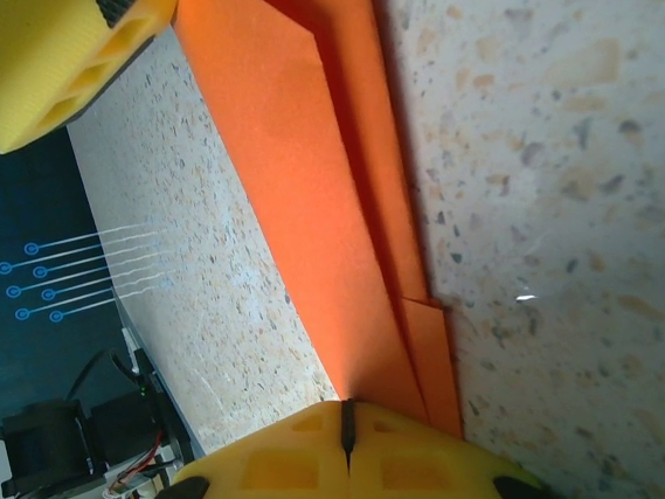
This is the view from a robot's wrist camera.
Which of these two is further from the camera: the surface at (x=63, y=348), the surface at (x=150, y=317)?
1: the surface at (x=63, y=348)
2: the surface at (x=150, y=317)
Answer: 1
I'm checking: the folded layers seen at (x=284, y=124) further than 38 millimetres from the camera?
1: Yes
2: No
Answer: 1
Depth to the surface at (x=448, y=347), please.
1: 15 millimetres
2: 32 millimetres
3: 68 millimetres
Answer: 3
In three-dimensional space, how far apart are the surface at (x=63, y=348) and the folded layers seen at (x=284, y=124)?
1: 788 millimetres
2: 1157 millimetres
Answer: 1
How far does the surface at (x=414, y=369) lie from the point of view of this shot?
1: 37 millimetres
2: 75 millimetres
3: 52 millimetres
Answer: 2
